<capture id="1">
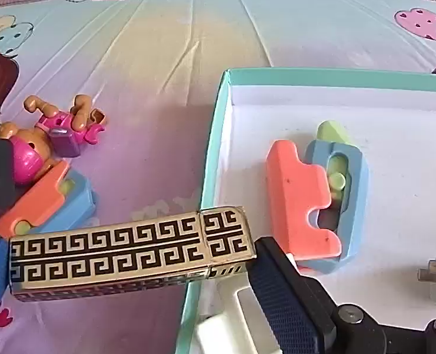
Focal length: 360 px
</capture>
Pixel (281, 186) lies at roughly 18.6 centimeters from the camera.
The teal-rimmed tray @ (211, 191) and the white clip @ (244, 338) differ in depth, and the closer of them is the white clip.
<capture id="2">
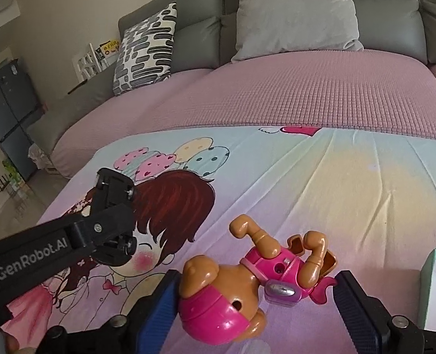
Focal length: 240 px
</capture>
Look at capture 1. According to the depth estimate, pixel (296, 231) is 17.1 centimeters from the camera.
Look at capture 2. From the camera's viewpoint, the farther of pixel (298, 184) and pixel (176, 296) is pixel (298, 184).
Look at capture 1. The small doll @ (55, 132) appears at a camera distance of 21.3 centimeters.
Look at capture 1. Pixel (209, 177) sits 18.6 centimeters from the camera.
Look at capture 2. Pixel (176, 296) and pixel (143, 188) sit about 21.9 centimeters from each other.
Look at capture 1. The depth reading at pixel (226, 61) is 27.0 centimeters.
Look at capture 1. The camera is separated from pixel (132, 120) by 24.7 centimeters.
